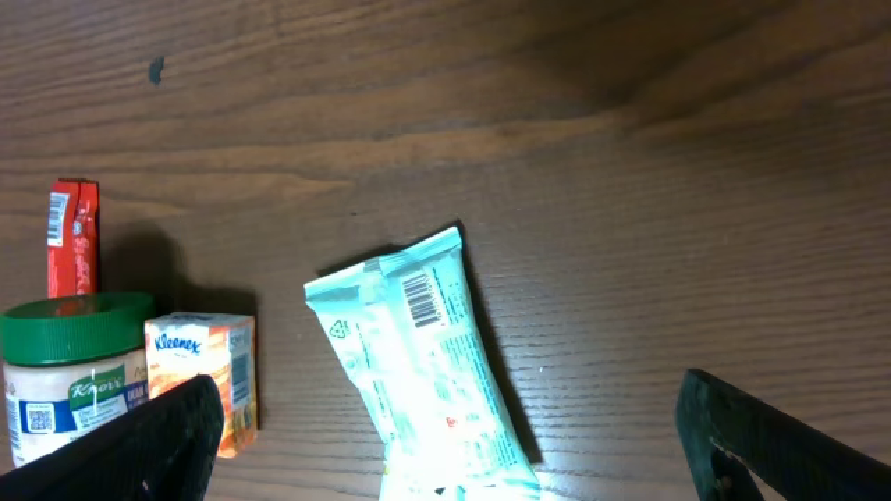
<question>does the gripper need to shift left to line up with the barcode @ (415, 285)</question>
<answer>Yes.</answer>
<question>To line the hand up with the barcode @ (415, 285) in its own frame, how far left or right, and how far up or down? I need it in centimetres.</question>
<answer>Left: 1.3 cm, then down: 3.4 cm.</answer>
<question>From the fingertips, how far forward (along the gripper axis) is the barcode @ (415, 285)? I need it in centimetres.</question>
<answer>Approx. 11.6 cm.</answer>
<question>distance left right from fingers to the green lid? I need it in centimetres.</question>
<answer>Left: 18.3 cm.</answer>
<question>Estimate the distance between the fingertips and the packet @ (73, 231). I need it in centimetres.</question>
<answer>Approx. 28.9 cm.</answer>
